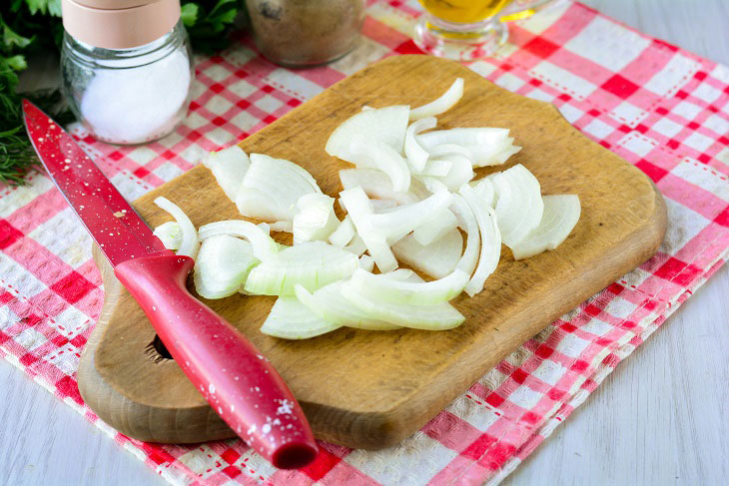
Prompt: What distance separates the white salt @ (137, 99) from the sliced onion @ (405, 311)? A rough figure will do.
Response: It comes to 22 centimeters.

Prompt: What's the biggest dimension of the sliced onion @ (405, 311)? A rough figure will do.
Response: close to 6 centimeters

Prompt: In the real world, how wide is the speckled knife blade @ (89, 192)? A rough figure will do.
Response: That'd be about 2 centimeters.

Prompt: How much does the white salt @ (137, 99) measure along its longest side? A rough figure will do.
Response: 6 centimeters.

